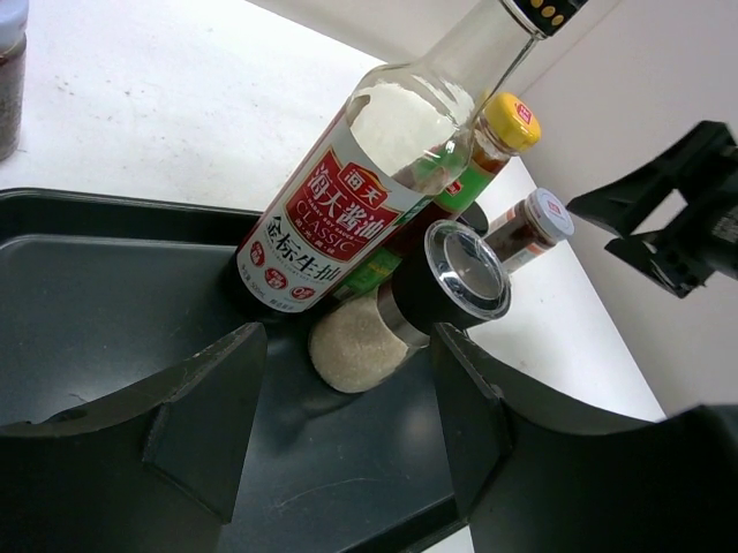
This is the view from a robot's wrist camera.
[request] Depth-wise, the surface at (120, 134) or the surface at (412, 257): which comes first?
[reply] The surface at (412, 257).
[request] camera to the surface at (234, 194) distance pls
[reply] 350 mm.
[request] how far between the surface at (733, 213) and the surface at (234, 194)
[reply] 366 mm.
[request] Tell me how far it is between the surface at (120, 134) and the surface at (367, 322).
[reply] 221 mm.
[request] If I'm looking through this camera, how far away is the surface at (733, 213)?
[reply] 317 mm.
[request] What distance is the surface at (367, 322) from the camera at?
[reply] 269 mm.
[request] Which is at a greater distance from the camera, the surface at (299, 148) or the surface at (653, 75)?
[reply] The surface at (653, 75).
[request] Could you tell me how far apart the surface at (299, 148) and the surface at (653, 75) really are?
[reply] 592 mm.
